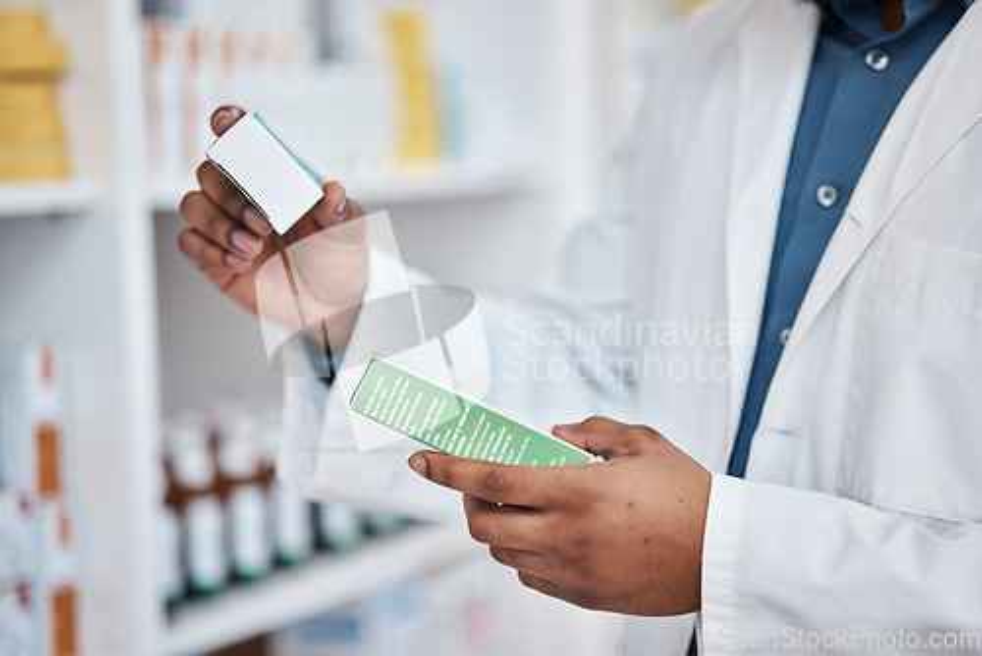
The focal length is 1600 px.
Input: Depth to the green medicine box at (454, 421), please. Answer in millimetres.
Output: It's about 750 mm away.
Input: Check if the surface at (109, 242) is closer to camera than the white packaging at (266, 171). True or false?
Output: False
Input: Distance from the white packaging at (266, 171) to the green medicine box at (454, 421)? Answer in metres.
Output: Around 0.150 m, point to point.
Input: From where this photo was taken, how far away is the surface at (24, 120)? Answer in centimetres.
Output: Around 109.2 cm.
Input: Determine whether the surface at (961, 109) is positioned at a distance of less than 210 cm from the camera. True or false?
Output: True
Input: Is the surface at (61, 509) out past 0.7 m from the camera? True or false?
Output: True
